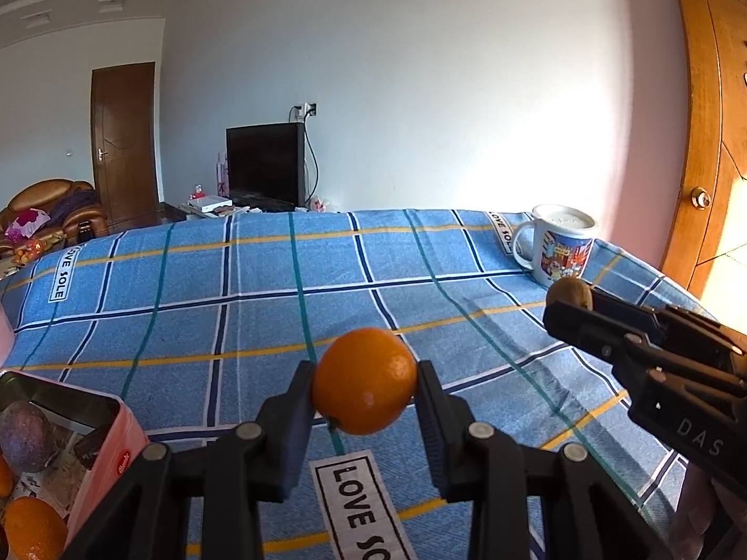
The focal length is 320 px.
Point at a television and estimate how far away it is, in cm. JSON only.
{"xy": [264, 155], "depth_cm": 162.5}
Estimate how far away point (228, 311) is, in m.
0.293
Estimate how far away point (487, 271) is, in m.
0.406
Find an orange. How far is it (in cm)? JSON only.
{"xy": [364, 380], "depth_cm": 9.9}
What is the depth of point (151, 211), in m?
3.554
